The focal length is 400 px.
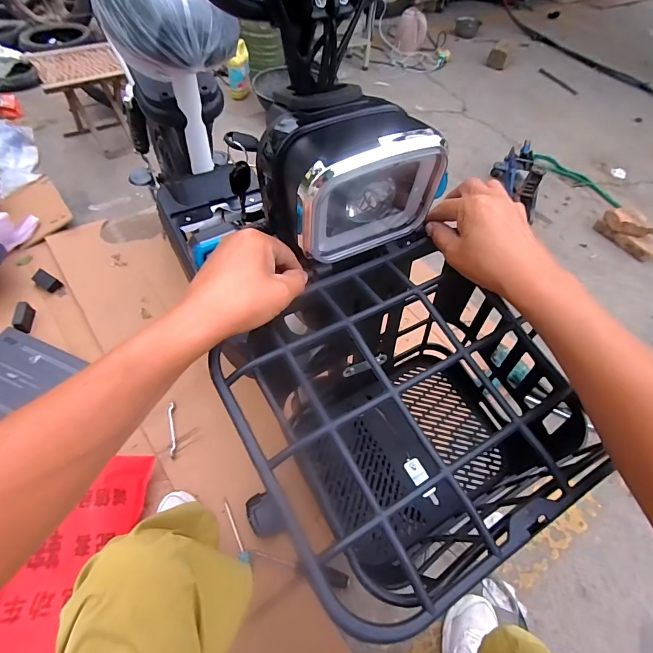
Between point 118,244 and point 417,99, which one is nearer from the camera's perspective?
point 118,244

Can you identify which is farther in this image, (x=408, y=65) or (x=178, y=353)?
(x=408, y=65)

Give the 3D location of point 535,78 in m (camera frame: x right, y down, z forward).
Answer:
(1.175, -1.396, 2.233)

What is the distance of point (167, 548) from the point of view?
41.3 cm

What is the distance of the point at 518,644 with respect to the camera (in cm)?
48.8

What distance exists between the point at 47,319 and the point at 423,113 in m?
1.95

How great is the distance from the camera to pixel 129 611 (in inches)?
14.26

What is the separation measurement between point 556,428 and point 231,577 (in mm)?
418

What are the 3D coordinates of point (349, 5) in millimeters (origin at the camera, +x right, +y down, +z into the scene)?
(18, -253, 314)

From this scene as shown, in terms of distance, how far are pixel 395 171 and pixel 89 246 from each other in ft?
4.15

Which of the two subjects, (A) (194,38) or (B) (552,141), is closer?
(A) (194,38)

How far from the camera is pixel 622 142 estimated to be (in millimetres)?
1887

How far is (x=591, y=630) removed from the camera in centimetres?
80.3

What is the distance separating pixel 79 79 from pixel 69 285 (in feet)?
2.52

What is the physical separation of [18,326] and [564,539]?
4.713ft

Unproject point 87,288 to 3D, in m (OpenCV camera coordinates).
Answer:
(-0.731, -0.117, 1.212)

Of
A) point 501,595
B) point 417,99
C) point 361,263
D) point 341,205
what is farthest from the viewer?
point 417,99

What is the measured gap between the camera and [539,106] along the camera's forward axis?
2051 mm

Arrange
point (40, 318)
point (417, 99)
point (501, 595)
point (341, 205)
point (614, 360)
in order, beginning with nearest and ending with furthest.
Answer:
point (614, 360)
point (341, 205)
point (501, 595)
point (40, 318)
point (417, 99)

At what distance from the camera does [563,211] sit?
1.61m

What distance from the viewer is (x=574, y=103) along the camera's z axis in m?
2.09

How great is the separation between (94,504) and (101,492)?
2.4 cm

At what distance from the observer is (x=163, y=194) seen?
0.89 m
